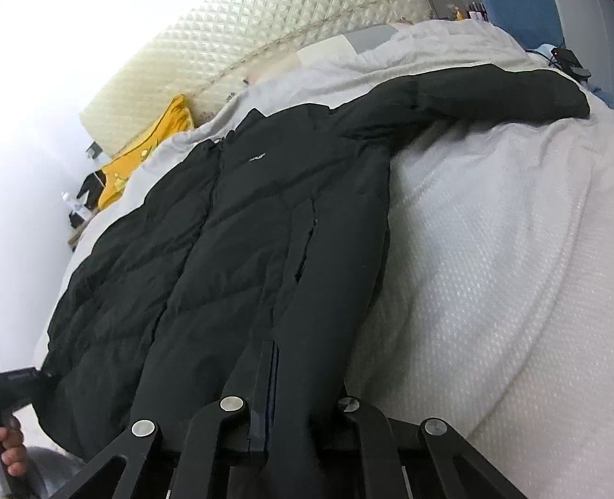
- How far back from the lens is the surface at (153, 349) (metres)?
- Close to 0.230 m.
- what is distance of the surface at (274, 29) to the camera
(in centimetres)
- Depth: 89.4 cm.
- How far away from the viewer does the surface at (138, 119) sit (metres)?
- The depth is 1.113 m.
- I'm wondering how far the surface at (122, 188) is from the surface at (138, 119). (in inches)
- About 15.3 in, straight-line.
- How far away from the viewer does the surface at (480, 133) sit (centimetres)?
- Its depth is about 31.6 cm.
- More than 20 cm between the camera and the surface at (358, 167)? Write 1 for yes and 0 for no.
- 1
